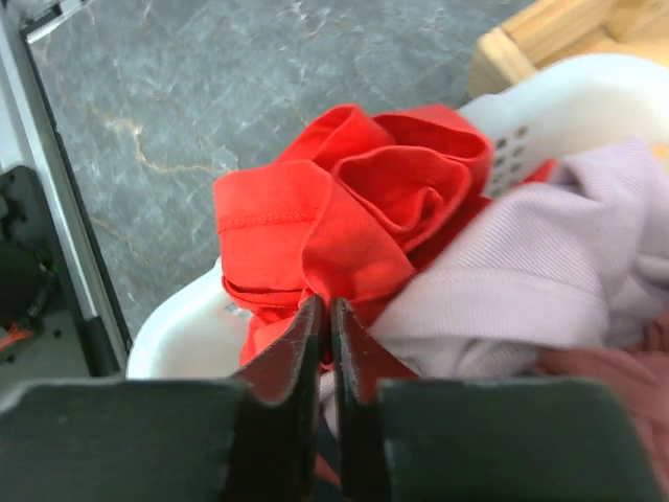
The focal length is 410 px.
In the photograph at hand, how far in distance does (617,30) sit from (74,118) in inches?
16.40

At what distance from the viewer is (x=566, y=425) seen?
3.2 centimetres

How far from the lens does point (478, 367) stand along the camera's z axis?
0.500 ft

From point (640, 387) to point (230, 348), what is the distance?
0.557 ft

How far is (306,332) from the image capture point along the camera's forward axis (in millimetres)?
108

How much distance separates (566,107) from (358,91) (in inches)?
6.36

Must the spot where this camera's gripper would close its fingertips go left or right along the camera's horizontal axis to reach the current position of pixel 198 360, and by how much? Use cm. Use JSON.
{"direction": "left", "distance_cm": 6.2}

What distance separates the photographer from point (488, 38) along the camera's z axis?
0.24m

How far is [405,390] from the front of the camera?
34 millimetres

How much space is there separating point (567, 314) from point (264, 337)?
0.11 metres

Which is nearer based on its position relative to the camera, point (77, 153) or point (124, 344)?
point (124, 344)

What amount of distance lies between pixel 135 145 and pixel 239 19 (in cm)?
13.6

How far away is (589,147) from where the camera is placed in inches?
7.20

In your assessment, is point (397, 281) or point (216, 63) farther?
point (216, 63)

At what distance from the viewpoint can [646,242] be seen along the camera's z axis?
164 mm

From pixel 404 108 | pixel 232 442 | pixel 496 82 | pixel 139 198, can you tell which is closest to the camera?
pixel 232 442

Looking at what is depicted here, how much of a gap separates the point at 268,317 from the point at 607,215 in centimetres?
13.3

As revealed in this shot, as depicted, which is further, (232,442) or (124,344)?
(124,344)

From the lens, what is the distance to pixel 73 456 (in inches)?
1.22

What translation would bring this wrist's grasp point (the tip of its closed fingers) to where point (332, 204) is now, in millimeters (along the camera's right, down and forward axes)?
(2, -36, -18)

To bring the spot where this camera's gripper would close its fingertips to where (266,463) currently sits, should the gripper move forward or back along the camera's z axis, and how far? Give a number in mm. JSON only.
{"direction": "back", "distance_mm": 102}

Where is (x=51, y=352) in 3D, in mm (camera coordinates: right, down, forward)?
(-203, 73, 292)

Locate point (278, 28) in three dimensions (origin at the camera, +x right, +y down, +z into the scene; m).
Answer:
(-0.044, -0.181, 0.329)

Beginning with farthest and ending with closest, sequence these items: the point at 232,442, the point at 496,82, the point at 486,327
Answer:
the point at 496,82
the point at 486,327
the point at 232,442

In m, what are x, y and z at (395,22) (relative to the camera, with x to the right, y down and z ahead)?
(0.048, -0.176, 0.311)

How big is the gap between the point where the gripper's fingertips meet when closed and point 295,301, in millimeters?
12

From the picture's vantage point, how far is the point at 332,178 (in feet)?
0.43
